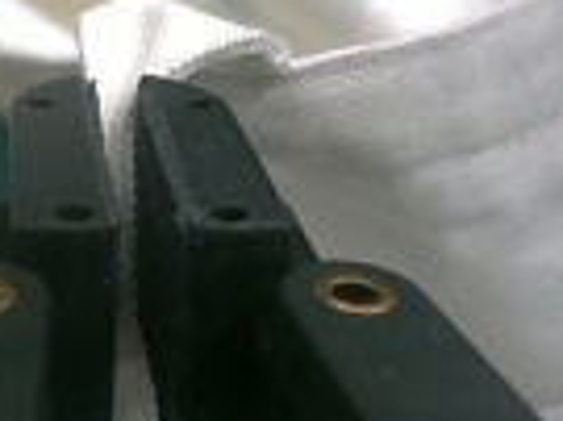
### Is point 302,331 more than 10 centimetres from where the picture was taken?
No

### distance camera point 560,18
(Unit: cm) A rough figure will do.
Close to 16 centimetres.

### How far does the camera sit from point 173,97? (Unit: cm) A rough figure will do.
About 11 centimetres from the camera.

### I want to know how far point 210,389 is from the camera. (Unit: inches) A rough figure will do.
Approximately 3 inches.

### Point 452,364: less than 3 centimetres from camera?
No

